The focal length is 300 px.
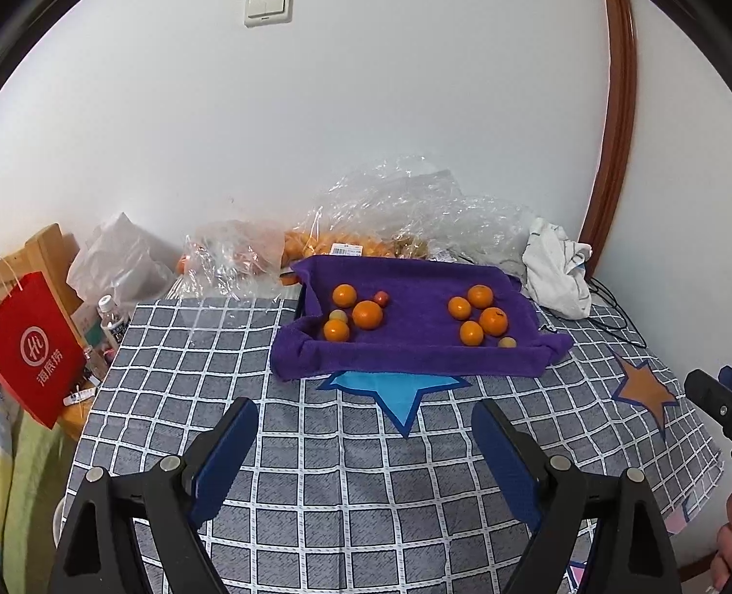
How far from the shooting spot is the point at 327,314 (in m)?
0.410

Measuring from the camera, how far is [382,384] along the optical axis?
32.8 centimetres

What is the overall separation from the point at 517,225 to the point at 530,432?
1.441 feet

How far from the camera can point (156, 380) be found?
294 mm

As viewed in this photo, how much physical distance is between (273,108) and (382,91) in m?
0.207

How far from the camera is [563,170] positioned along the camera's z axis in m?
0.557

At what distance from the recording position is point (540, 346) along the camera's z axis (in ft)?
1.104

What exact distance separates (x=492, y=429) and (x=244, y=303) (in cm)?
40.3

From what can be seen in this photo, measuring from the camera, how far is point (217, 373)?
320 mm

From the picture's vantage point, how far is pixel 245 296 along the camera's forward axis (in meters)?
0.432

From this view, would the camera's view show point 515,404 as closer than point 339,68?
Yes

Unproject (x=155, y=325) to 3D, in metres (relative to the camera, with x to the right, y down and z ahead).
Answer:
(-0.319, 0.036, 0.369)

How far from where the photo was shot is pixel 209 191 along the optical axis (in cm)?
54.0

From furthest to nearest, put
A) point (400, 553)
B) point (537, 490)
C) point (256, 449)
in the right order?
point (256, 449) → point (400, 553) → point (537, 490)

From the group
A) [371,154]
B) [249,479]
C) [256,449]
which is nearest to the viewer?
[249,479]

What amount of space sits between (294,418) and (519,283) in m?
0.445

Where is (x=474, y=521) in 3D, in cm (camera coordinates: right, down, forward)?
(9.7, 19.7, 19.6)

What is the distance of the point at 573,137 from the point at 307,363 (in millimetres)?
746

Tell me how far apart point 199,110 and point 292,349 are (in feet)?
1.690

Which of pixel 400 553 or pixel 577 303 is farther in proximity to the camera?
pixel 577 303

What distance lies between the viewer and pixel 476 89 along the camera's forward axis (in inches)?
18.22

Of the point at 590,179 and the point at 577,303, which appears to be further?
the point at 590,179

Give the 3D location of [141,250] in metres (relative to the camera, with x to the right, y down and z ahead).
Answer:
(-0.448, -0.103, 0.472)
